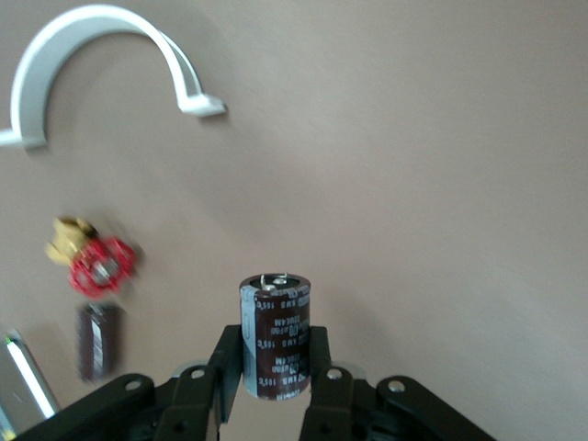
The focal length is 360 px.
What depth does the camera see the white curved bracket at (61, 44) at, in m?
0.295 m

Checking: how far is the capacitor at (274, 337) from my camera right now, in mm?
141 mm

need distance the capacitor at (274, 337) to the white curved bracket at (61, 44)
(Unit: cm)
31.2 cm

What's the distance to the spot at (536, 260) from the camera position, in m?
0.248 m

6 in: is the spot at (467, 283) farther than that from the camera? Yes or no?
Yes

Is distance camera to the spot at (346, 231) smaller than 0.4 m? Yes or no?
Yes

